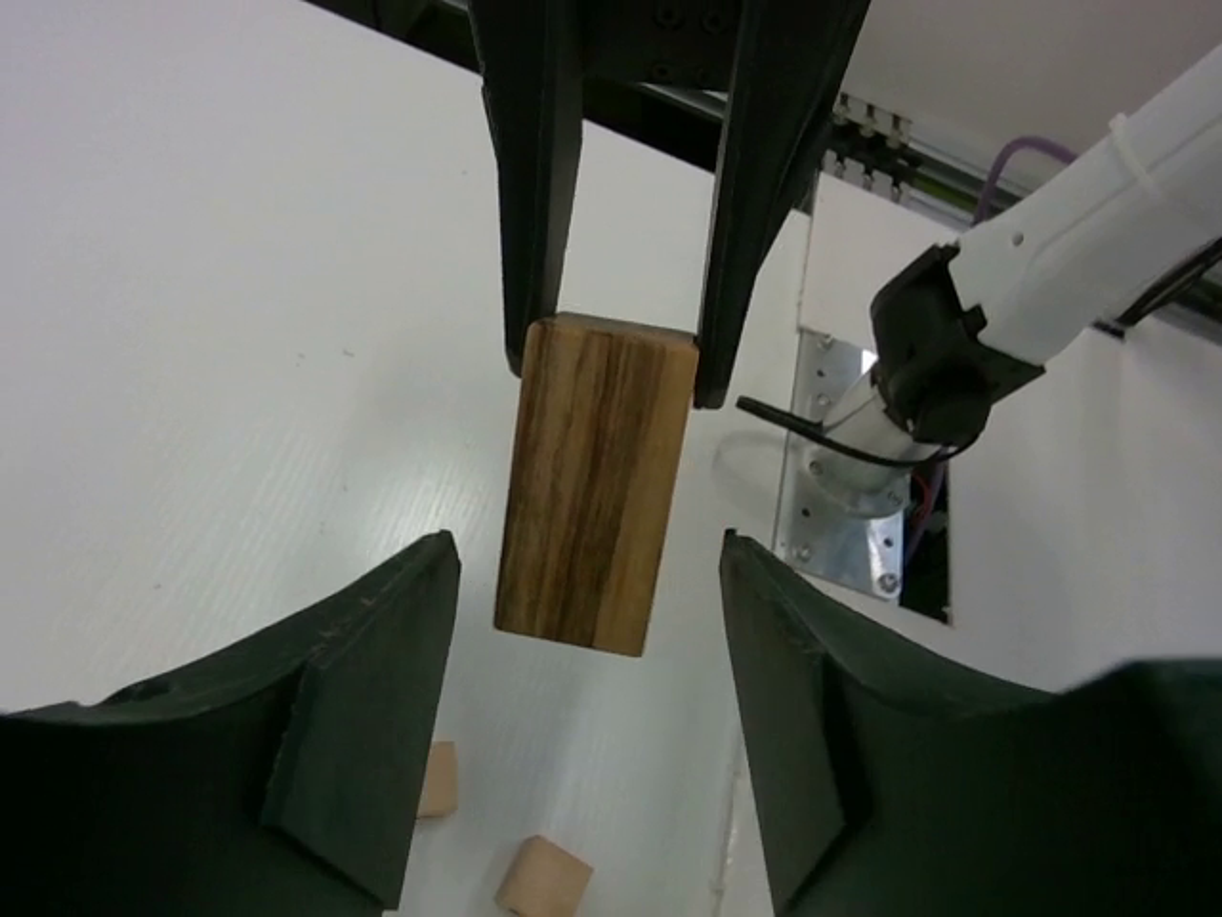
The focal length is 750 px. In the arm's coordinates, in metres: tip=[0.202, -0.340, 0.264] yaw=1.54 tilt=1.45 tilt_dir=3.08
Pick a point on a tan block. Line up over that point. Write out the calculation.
Tan block: at (440, 797)
Going straight down, the gripper lands at: (584, 552)
Offset right in the picture ≈ -0.015 m
Offset up in the picture ≈ -0.012 m
Picture right, in the arm's axes = (cos(yaw), sin(yaw)) = (cos(1.54), sin(1.54)) = (0.031, 1.000)
Picture up, in the arm's axes = (-sin(yaw), cos(yaw)) = (-1.000, 0.031)
Move = offset right * picture right + offset up * picture up = -0.015 * (0.031, 1.000) + (-0.012) * (-1.000, 0.031) = (0.012, -0.015) m
Target = tip + move = (0.202, -0.340) + (0.012, -0.015) = (0.214, -0.355) m
Length of the move = sqrt(0.012^2 + (-0.015)^2) = 0.019 m
Lined up before moving (within 0.02 m)? 0.019 < 0.02, so yes
